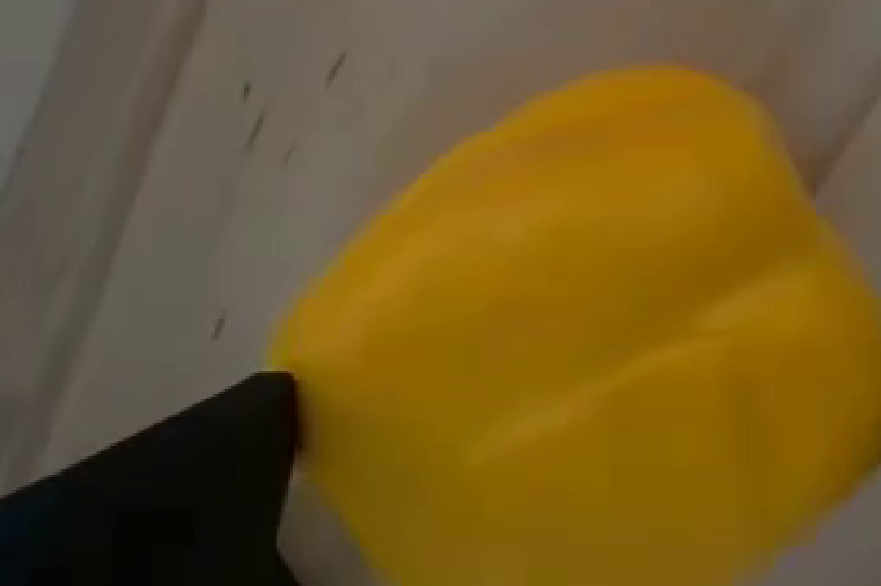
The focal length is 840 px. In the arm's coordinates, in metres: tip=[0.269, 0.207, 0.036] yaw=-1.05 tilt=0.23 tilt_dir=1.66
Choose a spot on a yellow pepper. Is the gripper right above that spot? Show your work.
Yellow pepper: pixel (579, 343)
Where the gripper would land: (610, 421)
Gap right in the picture ≈ -0.002 m
Gap up in the picture ≈ 0.014 m
Picture right, in the arm's axes = (cos(yaw), sin(yaw)) = (cos(-1.05), sin(-1.05)) = (0.498, -0.867)
Picture up, in the arm's axes = (-sin(yaw), cos(yaw)) = (0.867, 0.498)
Move = gap right × picture right + gap up × picture up = -0.002 × (0.498, -0.867) + 0.014 × (0.867, 0.498) = (0.011, 0.009) m
New position = tip + move = (0.269, 0.207) + (0.011, 0.009) = (0.280, 0.216) m
Distance to move = √(0.011² + 0.009²) = 0.014 m
Lined up (within 0.02 m)? 0.014 < 0.02, so yes
